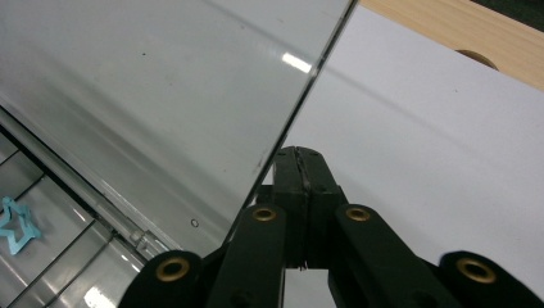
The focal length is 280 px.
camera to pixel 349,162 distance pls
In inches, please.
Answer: 6.8in
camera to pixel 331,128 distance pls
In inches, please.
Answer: 7.2in
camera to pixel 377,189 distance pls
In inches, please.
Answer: 6.5in
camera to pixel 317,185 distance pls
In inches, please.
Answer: 3.2in
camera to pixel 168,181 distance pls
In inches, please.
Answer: 6.5in
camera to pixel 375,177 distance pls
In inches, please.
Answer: 6.7in
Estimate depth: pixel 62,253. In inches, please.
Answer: 5.7in
